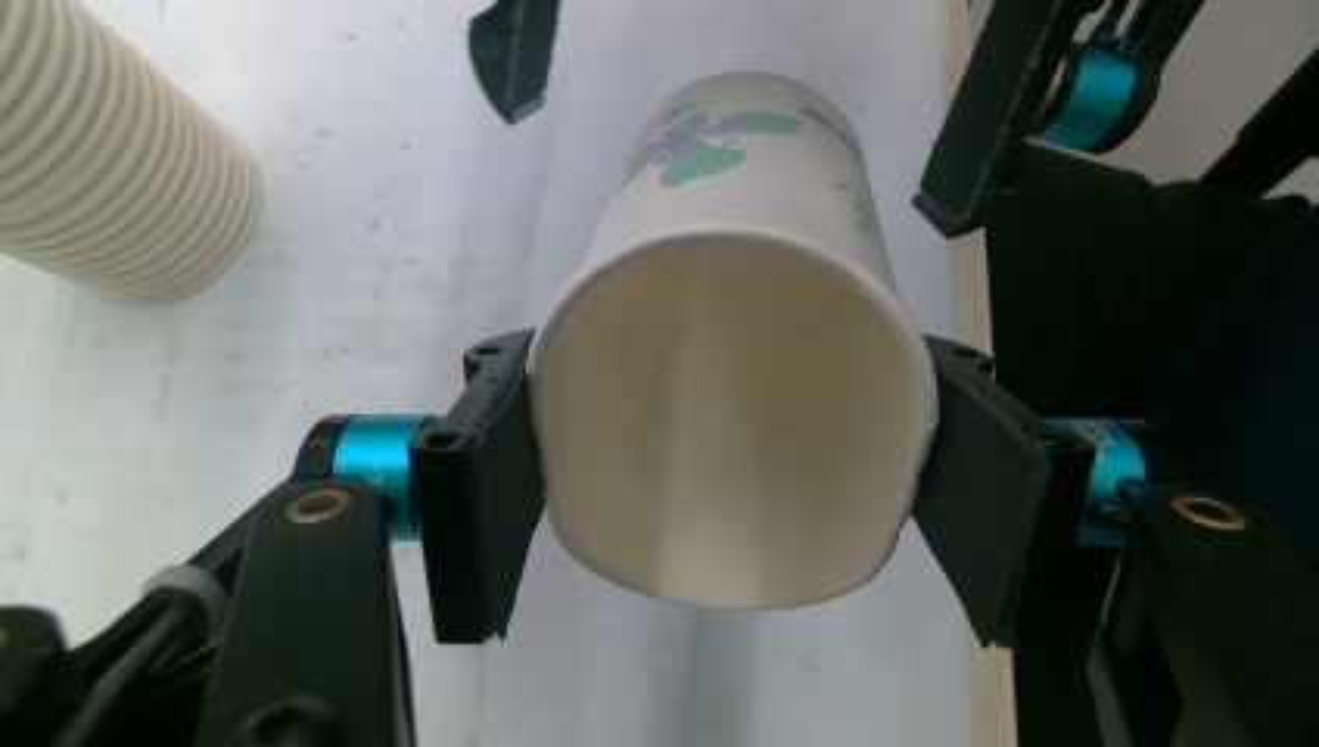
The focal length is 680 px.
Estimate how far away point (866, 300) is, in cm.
7.7
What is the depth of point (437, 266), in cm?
23.2
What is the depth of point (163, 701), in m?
0.060
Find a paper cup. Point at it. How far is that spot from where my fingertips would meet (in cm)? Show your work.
Where the fingertips would meet: at (717, 417), depth ≈ 11.4 cm
Paper cup: at (735, 406), depth ≈ 8.8 cm
Forward = object depth - fingertip depth = 8.8 - 11.4 = -2.6 cm
Right of the fingertips ≈ 0.0 cm
Down from the fingertips ≈ -0.3 cm
Total distance = √(forward² + right² + down²) = √((-2.6)² + 0.0² + (-0.3)²) = 2.6 cm
